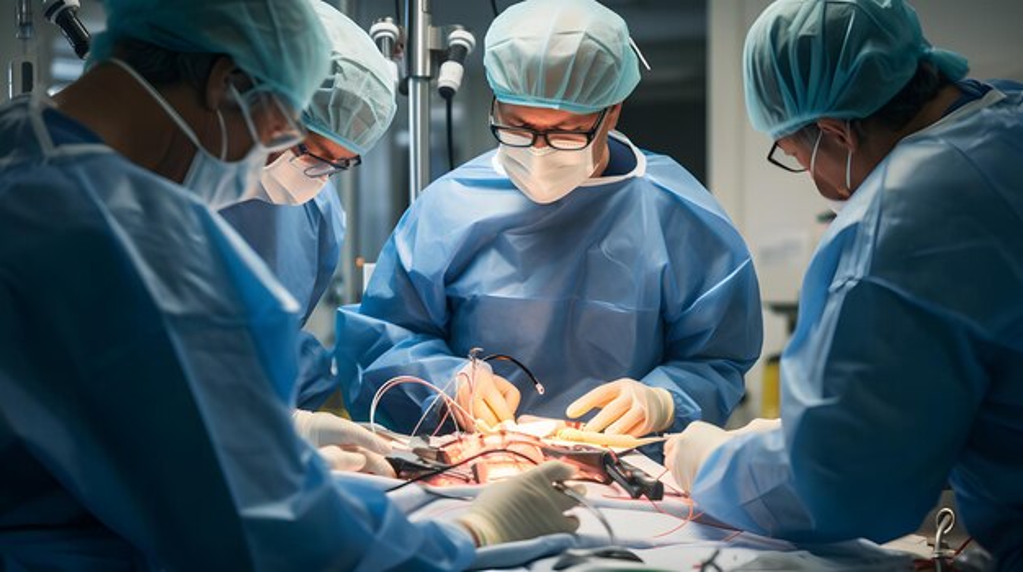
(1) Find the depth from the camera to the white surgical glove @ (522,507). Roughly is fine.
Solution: 1.6 metres
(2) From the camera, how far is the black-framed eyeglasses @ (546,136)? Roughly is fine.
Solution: 2.1 metres
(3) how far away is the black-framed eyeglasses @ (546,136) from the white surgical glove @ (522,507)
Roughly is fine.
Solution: 0.7 metres
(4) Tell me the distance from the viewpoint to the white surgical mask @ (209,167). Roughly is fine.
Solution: 1.5 metres
